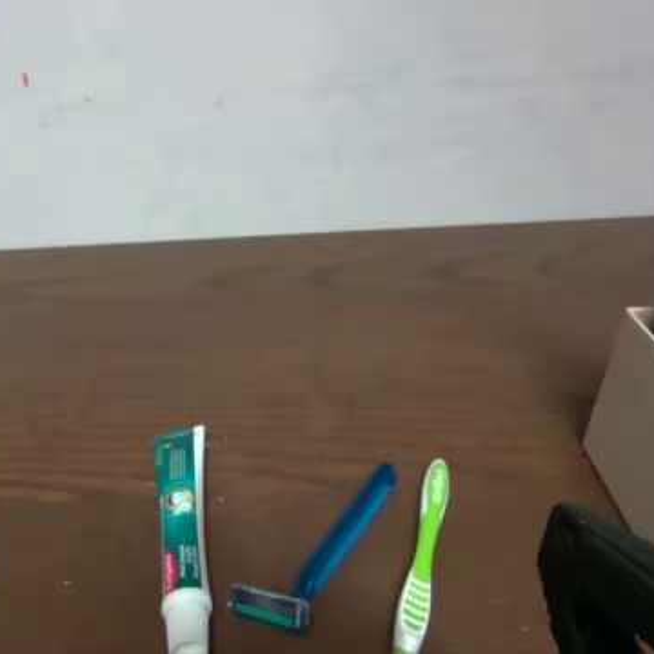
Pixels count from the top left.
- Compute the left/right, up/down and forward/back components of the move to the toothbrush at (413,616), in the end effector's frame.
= 7.2 centimetres to the right; 14.7 centimetres down; 9.9 centimetres forward
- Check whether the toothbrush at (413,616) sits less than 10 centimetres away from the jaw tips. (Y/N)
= N
